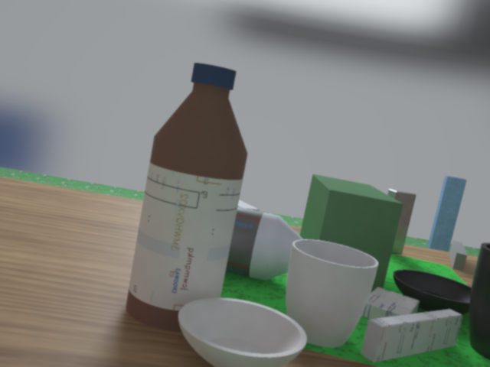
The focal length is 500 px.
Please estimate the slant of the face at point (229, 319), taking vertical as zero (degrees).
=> 43
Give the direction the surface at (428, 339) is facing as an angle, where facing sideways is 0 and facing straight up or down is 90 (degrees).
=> 0
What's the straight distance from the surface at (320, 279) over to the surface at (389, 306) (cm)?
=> 12.1
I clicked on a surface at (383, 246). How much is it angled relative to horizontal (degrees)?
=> 90
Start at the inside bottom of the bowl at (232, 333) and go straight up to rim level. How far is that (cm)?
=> 1.9
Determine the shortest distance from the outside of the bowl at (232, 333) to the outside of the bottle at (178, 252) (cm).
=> 0.4
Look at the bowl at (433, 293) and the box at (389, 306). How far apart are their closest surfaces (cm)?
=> 0.5
